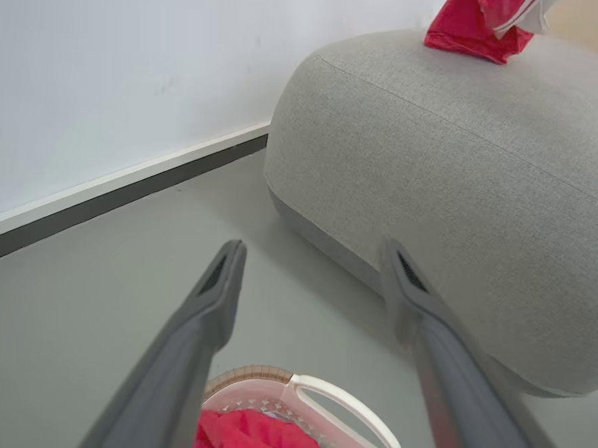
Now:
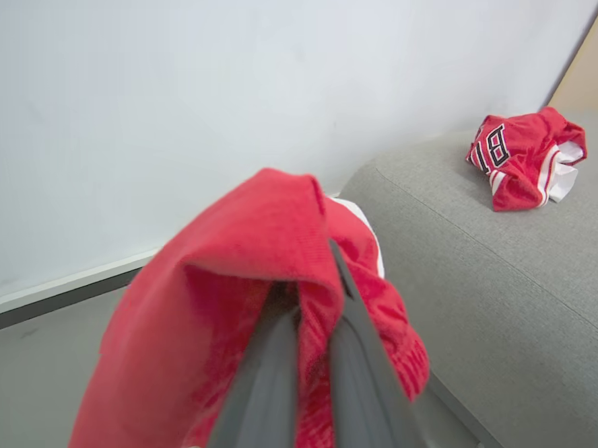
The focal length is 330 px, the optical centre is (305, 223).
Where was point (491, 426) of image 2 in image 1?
[481, 340]
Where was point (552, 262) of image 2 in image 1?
[546, 140]
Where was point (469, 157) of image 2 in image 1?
[432, 37]
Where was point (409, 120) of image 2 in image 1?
[339, 32]
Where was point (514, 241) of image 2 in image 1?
[501, 121]
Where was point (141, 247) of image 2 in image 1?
[8, 201]
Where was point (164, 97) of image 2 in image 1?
out of view
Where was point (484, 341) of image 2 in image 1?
[475, 244]
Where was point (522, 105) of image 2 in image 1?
hidden
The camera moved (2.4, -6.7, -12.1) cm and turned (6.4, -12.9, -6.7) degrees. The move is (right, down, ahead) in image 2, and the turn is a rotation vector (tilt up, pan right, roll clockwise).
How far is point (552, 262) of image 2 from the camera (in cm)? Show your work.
In image 1: (546, 140)
Lens distortion: small
Corrected for the turn = (546, 140) rotated by (-6.4, 12.9, 6.7) degrees = (687, 203)
Parallax in x = 687 − 552 = 135 px
Pixels from centre = 687 − 305 = 382 px
Depth = (focal length × move right − pixels from centre × move ahead) ÷ parallax = (330 × 2.4 − 382 × (-12.1)) ÷ 135 = (792 − (-4622.2)) ÷ 135 = 5414.2 ÷ 135 = 40.1 cm
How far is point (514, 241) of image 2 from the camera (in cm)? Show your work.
In image 1: (501, 121)
Lens distortion: small
Corrected for the turn = (501, 121) rotated by (-6.4, 12.9, 6.7) degrees = (623, 177)
Parallax in x = 623 − 514 = 109 px
Pixels from centre = 623 − 305 = 318 px
Depth = (focal length × move right − pixels from centre × move ahead) ÷ parallax = (330 × 2.4 − 318 × (-12.1)) ÷ 109 = (792 − (-3847.8)) ÷ 109 = 4639.8 ÷ 109 = 42.6 cm
